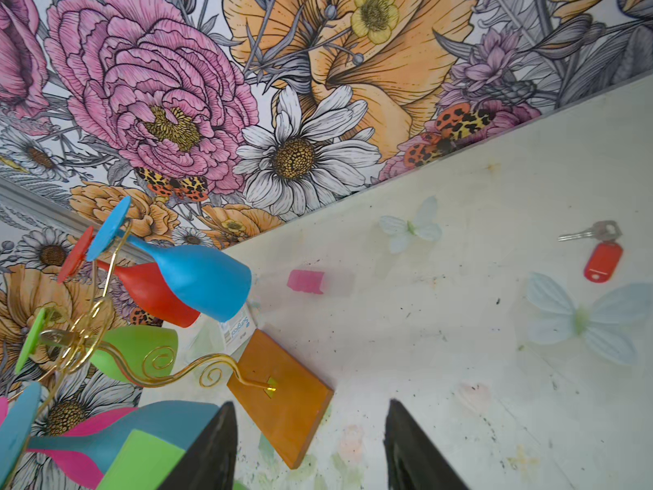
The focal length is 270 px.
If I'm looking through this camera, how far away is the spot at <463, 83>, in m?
0.442 m.

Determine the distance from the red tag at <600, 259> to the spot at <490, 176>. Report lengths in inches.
6.7 in.

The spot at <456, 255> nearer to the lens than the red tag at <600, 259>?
No.

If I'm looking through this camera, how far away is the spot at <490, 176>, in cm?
44.3 cm.

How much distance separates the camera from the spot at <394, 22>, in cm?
37.8 cm.

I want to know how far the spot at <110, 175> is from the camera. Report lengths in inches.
24.0 in.

